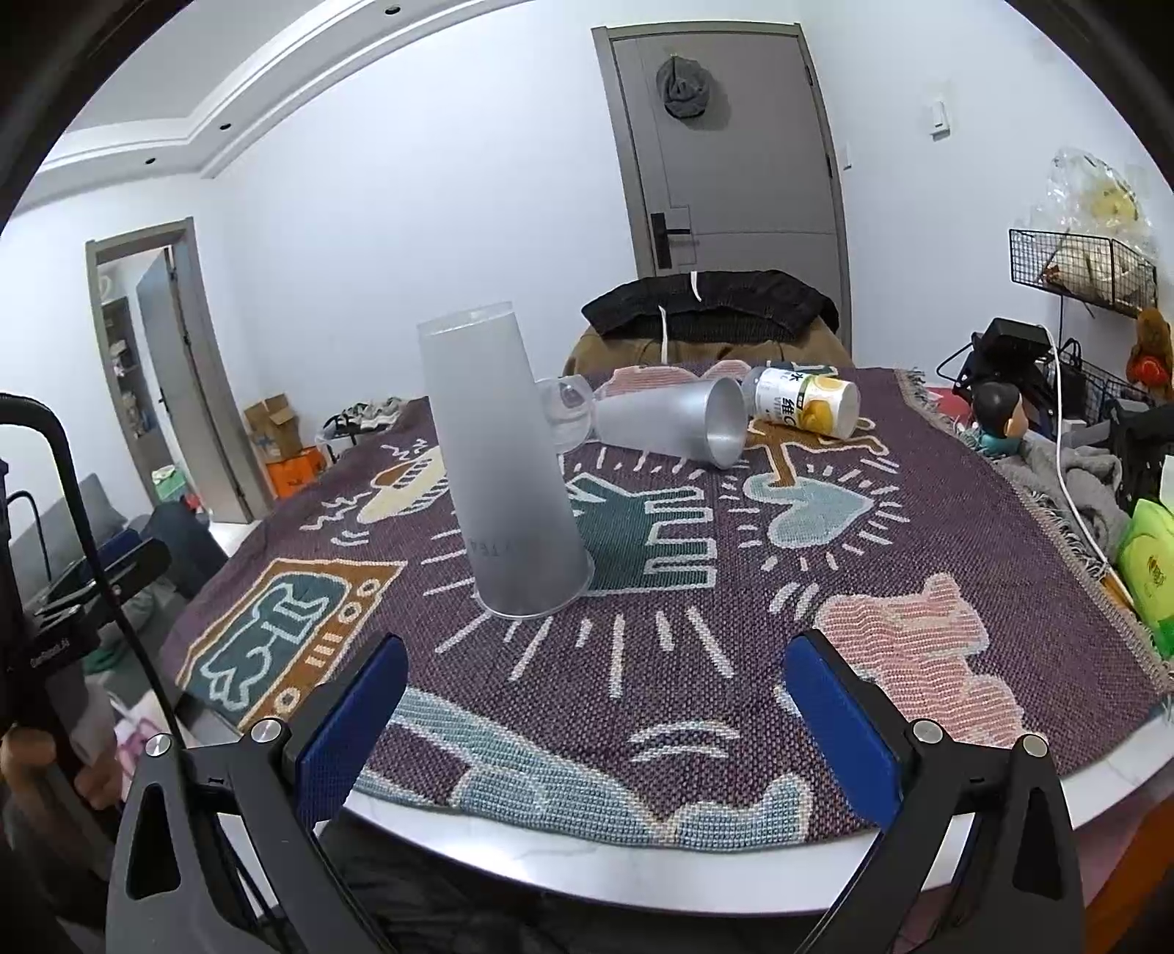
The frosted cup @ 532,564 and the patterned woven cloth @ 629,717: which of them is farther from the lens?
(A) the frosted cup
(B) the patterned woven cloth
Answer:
(A)
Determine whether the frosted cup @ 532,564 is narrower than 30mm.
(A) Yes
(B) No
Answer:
(B)
